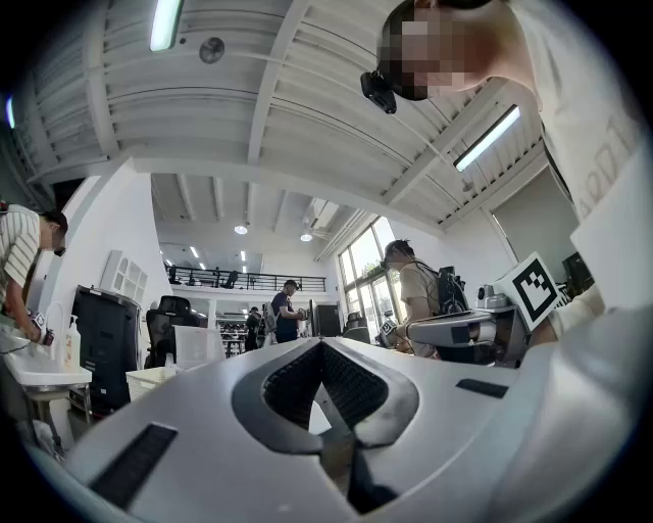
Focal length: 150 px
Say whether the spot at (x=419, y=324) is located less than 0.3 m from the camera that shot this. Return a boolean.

true

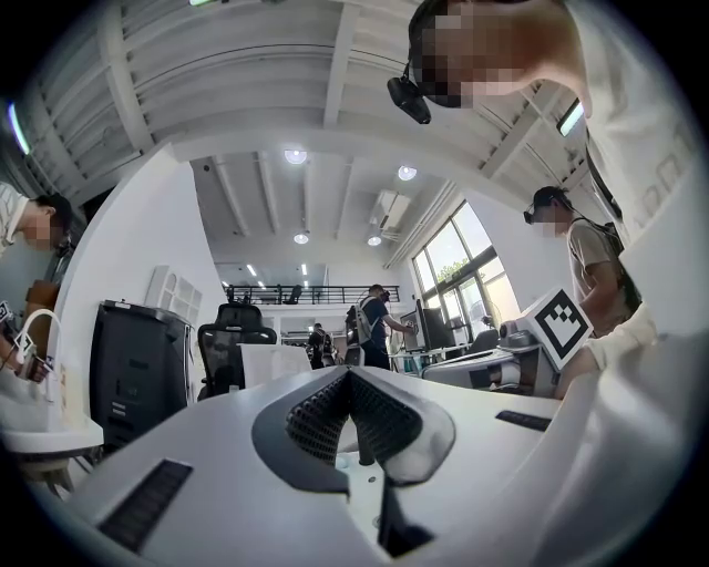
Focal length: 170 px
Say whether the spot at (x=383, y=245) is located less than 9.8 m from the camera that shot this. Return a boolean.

true

